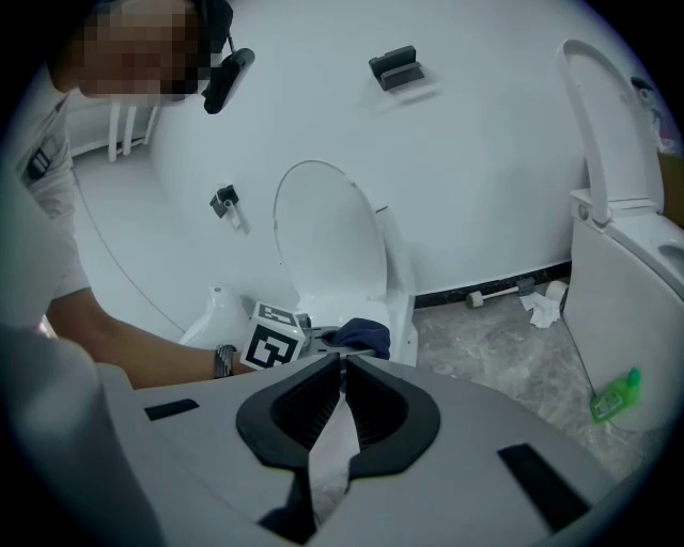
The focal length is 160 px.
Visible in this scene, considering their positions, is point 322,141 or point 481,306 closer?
point 322,141

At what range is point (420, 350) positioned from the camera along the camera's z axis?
609mm

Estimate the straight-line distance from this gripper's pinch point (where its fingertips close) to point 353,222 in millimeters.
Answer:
342

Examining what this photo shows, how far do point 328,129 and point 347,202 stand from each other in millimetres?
439

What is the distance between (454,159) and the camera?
1.458 feet

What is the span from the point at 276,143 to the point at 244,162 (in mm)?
246

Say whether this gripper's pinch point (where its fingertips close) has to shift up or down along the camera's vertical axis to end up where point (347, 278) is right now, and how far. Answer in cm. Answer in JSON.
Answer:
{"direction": "up", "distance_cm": 4.5}

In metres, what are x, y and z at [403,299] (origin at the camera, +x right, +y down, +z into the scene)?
(0.150, 0.061, 0.392)

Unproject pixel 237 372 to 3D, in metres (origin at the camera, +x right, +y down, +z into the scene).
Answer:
(-0.144, 0.131, 0.176)

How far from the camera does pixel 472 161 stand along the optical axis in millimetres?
422

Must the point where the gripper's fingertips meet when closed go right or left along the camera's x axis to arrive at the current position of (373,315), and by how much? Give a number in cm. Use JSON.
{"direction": "right", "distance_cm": 7.0}

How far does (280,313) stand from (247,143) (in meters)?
0.955

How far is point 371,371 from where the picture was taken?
8.1 cm

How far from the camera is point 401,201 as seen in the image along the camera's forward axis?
595mm

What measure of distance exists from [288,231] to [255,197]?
21.14 inches

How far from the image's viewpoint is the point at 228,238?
104.6 cm

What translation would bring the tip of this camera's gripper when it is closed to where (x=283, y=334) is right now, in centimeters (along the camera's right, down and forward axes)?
(-5.9, 1.2, 5.7)

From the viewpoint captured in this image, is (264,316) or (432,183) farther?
(432,183)

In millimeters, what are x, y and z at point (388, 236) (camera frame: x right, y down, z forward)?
(110, -97, 388)

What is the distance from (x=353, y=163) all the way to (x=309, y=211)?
0.332 m

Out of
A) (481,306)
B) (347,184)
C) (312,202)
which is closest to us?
(347,184)

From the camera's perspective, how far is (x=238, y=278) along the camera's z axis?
4.141 feet

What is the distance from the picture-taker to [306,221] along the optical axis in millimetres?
446

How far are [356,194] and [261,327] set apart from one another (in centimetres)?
34.5

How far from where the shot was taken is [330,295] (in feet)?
1.613

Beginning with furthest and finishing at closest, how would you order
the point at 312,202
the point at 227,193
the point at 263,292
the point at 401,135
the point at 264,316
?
the point at 263,292
the point at 227,193
the point at 401,135
the point at 312,202
the point at 264,316

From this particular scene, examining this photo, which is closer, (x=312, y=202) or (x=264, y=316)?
(x=264, y=316)
